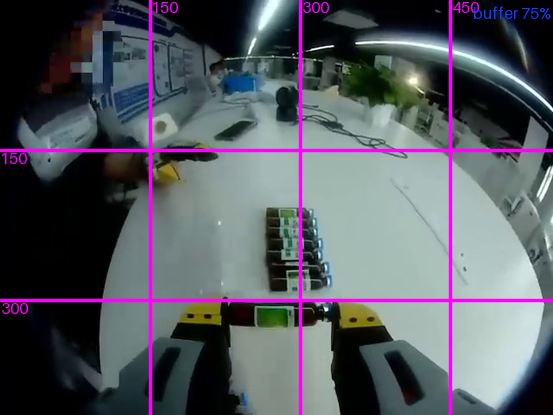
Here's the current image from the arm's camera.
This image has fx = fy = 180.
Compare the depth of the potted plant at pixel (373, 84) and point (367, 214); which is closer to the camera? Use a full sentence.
Checking the potted plant at pixel (373, 84) against point (367, 214), the one with less depth is point (367, 214).
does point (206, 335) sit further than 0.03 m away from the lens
Yes
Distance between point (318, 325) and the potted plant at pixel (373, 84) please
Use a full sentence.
Measured point to point, point (318, 325) and the potted plant at pixel (373, 84) are 0.864 m apart.
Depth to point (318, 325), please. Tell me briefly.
The range from the camera to point (318, 325) is 0.167 m.
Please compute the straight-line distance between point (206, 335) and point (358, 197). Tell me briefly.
The distance separating point (206, 335) and point (358, 197) is roughly 0.323 m.
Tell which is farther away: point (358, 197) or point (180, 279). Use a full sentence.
In this photo, of point (358, 197) and point (180, 279), the more distant one is point (358, 197).
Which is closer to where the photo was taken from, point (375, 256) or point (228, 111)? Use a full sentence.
Between point (375, 256) and point (228, 111), the one more in the foreground is point (375, 256).
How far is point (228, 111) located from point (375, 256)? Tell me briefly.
Point (228, 111) and point (375, 256) sit about 0.875 m from each other.
